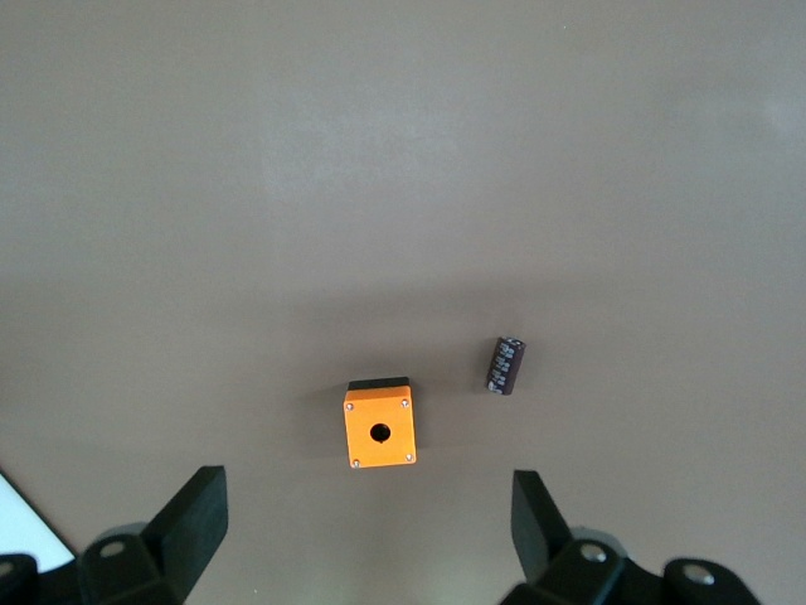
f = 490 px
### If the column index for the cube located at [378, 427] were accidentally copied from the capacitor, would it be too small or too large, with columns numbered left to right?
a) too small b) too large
b

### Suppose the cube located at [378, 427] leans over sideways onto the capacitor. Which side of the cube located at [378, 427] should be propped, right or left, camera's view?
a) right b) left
a

